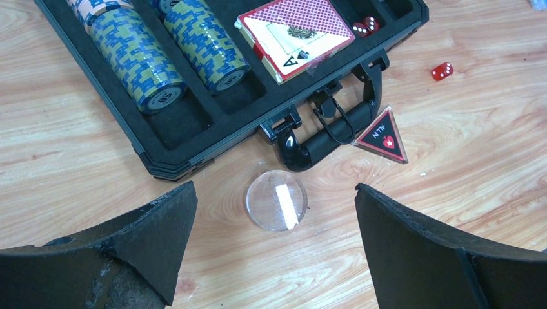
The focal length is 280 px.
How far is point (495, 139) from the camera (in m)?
0.364
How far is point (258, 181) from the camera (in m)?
0.263
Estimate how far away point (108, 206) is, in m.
0.226
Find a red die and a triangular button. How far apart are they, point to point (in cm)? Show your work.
Red die: pixel (443, 71), depth ≈ 34.4 cm
Triangular button: pixel (378, 140), depth ≈ 30.4 cm
Difference across the image ≈ 13.0 cm
Depth difference = 34.4 - 30.4 = 4.0 cm
Total distance = √(difference across the image² + depth difference²) = √(13.0² + 4.0²) = 13.6 cm
